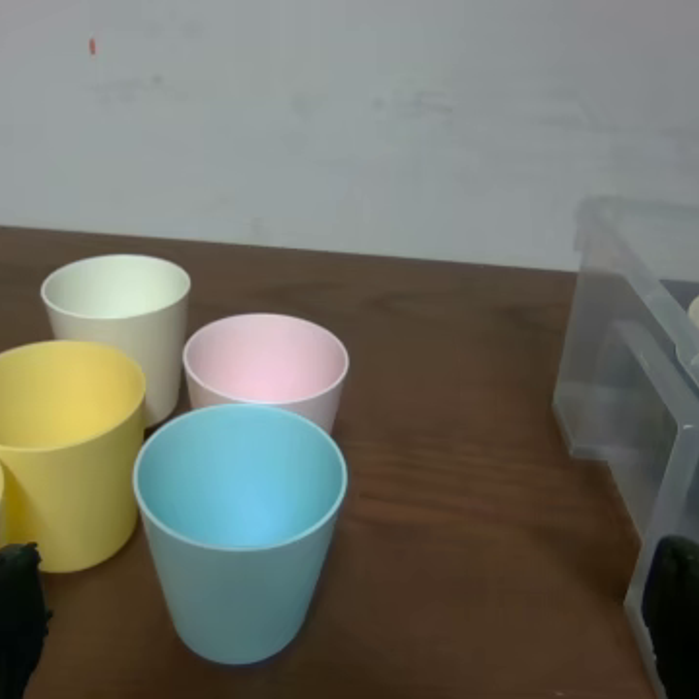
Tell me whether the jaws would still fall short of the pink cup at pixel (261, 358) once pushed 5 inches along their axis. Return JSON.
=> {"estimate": true}
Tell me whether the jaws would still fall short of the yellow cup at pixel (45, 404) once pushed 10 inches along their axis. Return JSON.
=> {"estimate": false}
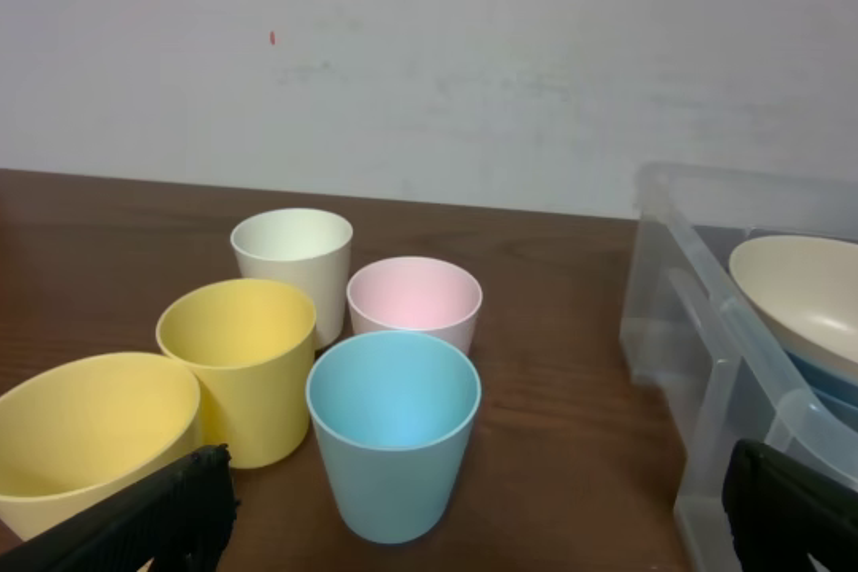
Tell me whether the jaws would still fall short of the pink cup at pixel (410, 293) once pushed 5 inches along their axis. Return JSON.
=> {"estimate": true}
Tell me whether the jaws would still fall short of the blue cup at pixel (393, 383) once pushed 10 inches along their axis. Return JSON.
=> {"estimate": false}
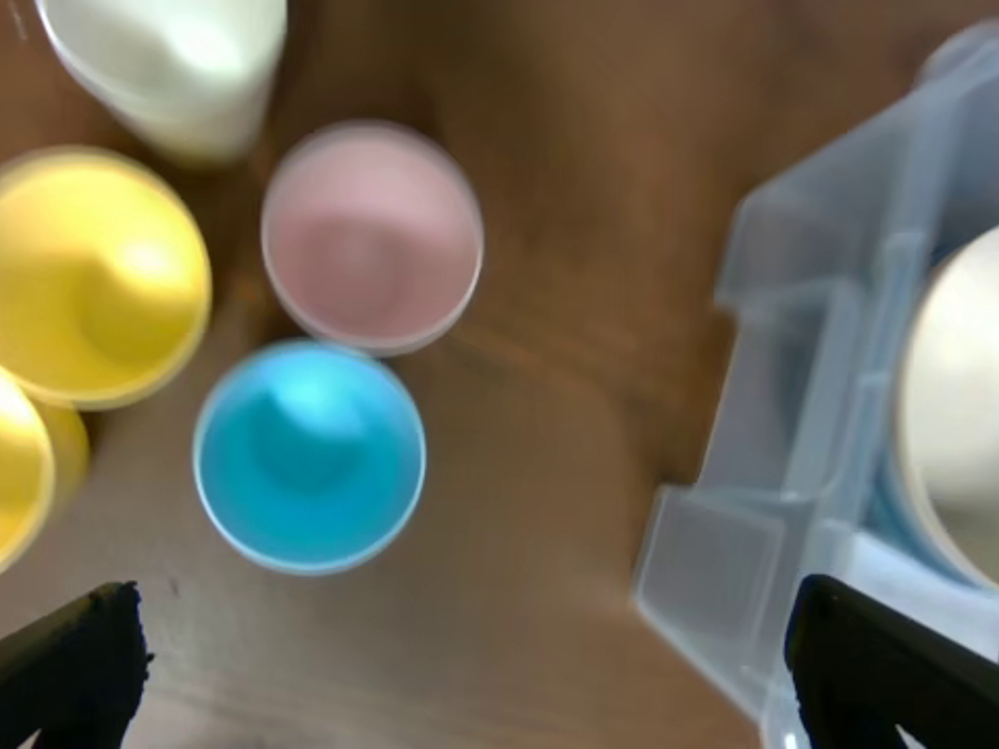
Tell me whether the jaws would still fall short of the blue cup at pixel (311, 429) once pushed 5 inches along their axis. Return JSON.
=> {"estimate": true}
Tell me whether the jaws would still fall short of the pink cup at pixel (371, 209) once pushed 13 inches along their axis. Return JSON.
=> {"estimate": false}
